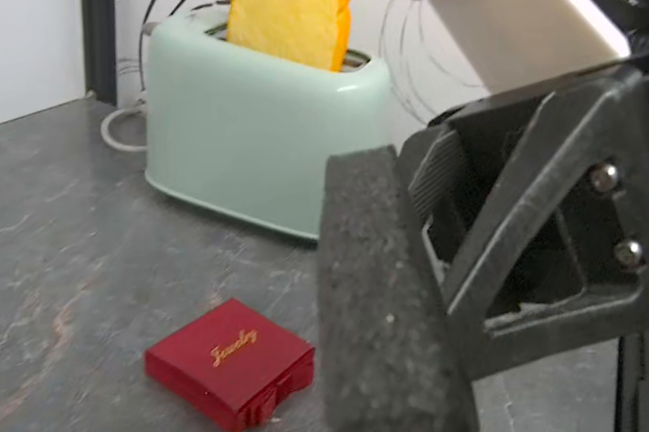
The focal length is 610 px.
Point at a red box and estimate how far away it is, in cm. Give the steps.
Position in the image: (233, 362)
Edges: (186, 327), (283, 399)
Size in pixels = sqrt((283 - 186)^2 + (399 - 327)^2) = 121 px
Physical size: about 8.8 cm
Distance = focal length * physical size / size in pixels = 610 * 8.8 / 121 = 44.4 cm
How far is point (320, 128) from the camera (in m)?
0.543
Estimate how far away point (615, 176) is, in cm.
16.2
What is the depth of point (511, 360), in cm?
15.4
